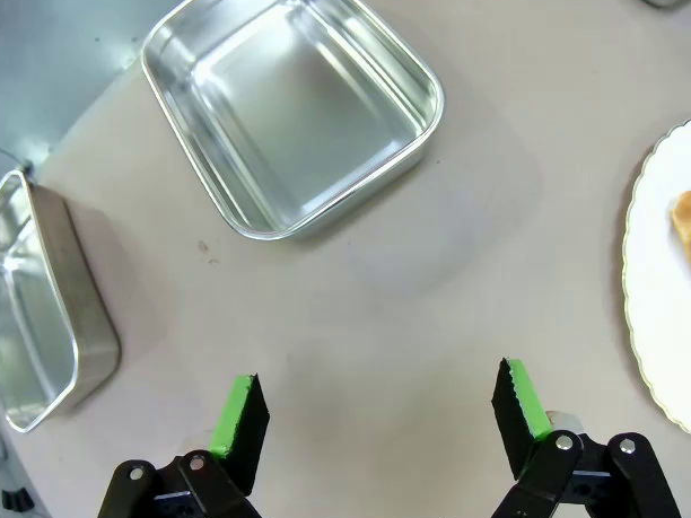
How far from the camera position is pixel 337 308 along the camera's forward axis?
0.786 feet

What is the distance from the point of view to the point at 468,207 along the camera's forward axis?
0.23 metres

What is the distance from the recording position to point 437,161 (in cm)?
23.7

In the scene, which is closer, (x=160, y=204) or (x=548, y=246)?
(x=548, y=246)

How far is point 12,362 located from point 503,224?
16.08 inches

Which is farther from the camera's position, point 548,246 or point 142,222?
point 142,222

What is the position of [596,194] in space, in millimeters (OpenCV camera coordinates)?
(154, -40, 217)

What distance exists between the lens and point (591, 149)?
22.0cm

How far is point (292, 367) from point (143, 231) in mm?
145

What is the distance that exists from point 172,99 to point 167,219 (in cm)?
8.3

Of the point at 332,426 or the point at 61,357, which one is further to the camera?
the point at 61,357

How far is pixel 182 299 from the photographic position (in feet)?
0.85

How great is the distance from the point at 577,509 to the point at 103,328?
34.4 cm

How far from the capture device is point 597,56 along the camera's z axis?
8.80 inches

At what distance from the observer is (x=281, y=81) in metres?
0.26

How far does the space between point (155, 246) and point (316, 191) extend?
0.12 metres

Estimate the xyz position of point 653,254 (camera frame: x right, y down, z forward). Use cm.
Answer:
(18.3, -0.4, 19.6)

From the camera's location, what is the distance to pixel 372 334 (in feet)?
0.77

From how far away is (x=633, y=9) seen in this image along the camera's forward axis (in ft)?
0.72

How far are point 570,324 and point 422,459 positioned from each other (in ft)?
0.39

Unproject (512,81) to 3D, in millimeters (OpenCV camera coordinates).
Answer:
(107, -115, 234)
